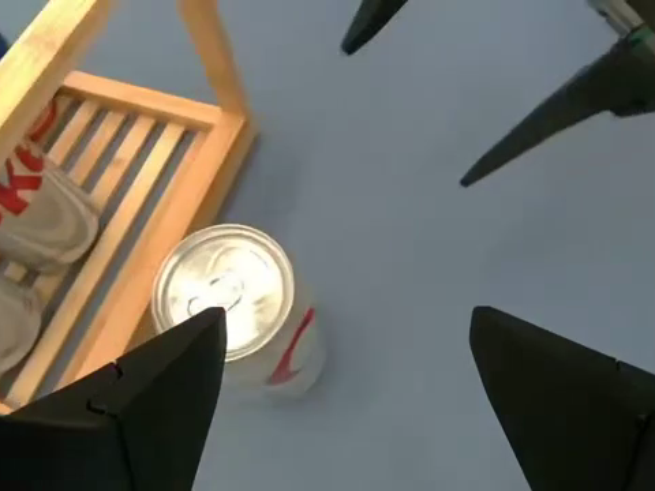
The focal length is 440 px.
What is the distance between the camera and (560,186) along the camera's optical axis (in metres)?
0.318

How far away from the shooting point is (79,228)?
0.281 metres

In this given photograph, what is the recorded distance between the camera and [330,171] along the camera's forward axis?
329 mm

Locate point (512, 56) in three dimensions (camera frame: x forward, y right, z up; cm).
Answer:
(36.9, 15.1, 15.5)

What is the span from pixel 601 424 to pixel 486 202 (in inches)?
10.36

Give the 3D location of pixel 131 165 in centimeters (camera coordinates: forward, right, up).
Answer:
(32.6, -14.8, 6.0)

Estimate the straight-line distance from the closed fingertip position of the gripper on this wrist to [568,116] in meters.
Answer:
0.139

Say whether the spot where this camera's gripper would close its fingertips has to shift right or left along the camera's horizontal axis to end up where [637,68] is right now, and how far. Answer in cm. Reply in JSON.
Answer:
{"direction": "right", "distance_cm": 10.9}

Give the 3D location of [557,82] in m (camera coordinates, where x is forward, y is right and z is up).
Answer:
(0.355, 0.181, 0.129)

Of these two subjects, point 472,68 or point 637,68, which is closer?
point 637,68

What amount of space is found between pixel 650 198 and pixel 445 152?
14.2cm

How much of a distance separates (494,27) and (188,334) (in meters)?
0.397

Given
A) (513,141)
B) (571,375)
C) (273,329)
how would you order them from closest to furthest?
1. (571,375)
2. (273,329)
3. (513,141)

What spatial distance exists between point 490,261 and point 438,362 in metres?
0.077

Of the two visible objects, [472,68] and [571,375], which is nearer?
[571,375]

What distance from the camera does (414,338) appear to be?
27.6cm

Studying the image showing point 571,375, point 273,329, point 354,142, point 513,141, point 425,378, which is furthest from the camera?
point 354,142

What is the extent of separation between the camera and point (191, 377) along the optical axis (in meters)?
0.081

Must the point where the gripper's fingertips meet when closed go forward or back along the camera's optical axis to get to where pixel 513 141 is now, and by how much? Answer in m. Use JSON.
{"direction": "forward", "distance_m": 0.085}

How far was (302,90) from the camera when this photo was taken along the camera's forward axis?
14.24 inches

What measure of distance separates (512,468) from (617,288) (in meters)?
0.133

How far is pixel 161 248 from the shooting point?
0.895 ft

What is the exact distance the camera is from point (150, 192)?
0.316m

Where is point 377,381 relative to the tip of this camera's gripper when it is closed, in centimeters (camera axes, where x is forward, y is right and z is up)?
(15.6, 2.4, -6.1)

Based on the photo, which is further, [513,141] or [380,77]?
[380,77]

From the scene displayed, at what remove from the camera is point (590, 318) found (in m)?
0.280

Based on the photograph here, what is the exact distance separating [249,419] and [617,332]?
23.0 centimetres
